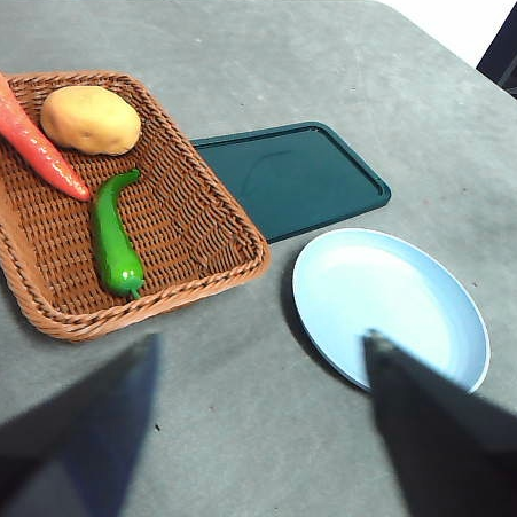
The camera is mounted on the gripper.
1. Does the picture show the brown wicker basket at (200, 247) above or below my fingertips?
Above
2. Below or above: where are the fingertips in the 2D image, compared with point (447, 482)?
Above
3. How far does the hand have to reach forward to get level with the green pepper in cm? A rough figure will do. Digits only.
25
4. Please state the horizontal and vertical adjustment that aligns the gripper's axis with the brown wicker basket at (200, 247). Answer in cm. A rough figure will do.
left 6, down 10
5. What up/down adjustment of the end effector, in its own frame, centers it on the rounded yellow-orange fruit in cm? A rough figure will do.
up 1
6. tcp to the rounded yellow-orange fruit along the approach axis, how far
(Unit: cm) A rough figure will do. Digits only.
38
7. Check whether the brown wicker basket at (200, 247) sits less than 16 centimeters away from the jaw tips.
No
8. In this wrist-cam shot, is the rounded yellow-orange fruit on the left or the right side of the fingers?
left
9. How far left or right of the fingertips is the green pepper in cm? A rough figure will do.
left 11
